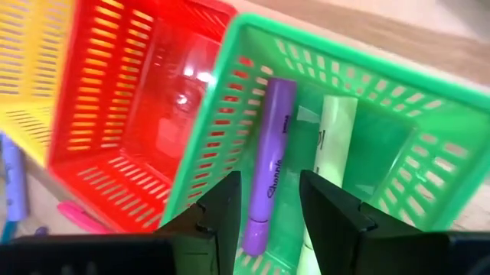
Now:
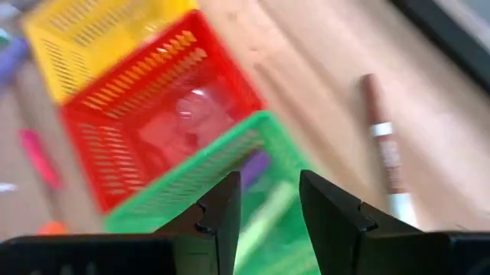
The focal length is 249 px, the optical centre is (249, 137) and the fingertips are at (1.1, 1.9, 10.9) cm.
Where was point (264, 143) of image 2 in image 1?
[271, 70]
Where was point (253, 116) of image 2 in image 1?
[228, 34]
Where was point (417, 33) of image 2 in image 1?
out of view
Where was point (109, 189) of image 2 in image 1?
[137, 216]
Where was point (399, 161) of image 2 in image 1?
out of view
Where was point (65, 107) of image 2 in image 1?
[50, 166]
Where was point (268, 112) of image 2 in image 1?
[245, 15]
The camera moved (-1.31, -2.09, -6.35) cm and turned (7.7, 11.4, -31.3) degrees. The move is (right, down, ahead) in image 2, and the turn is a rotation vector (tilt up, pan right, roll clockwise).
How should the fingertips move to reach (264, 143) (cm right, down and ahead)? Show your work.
Match in image 1: (271, 70)
Lens distortion: small
Corrected for the turn = (271, 70) rotated by (-7.7, -11.4, 31.3) degrees = (246, 111)
Disparity in y = 111 - 143 = -32 px
Pixels from centre = 111 - 137 = -26 px
Depth = (focal length * move down - pixels from centre * move ahead) / disparity = (249 * (-2.09) - (-26) * (-6.35)) / (-32) = (-520.41 - 165.1) / (-32) = -685.51 / (-32) = 21.4 cm
Right of the camera = (x - centre x) * depth / focal length = (264 - 249) * 21.4 / 249 = 1.3 cm
Down from the camera = (y - centre y) * depth / focal length = (143 - 137) * 21.4 / 249 = 0.5 cm
From the fingertips = (right, down, depth) - fingertips = (1.3, 0.5, 21.4) - (1.1, 1.9, 10.9) = (0.2, -1.4, 10.5) cm
Is that point where the fingertips would close? no
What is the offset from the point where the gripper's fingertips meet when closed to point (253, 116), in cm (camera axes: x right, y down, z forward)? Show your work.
Match in image 1: (228, 34)
Lens distortion: small
Corrected for the turn = (228, 34) rotated by (-7.7, -11.4, 31.3) degrees = (228, 60)
Disparity in y = 60 - 116 = -56 px
Pixels from centre = 60 - 137 = -77 px
Depth = (focal length * move down - pixels from centre * move ahead) / disparity = (249 * (-2.09) - (-77) * (-6.35)) / (-56) = (-520.41 - 488.95) / (-56) = -1009.36 / (-56) = 18.0 cm
Right of the camera = (x - centre x) * depth / focal length = (253 - 249) * 18.0 / 249 = 0.3 cm
Down from the camera = (y - centre y) * depth / focal length = (116 - 137) * 18.0 / 249 = -1.5 cm
From the fingertips = (right, down, depth) - fingertips = (0.3, -1.5, 18.0) - (1.1, 1.9, 10.9) = (-0.8, -3.4, 7.1) cm
Is that point where the fingertips would close? no
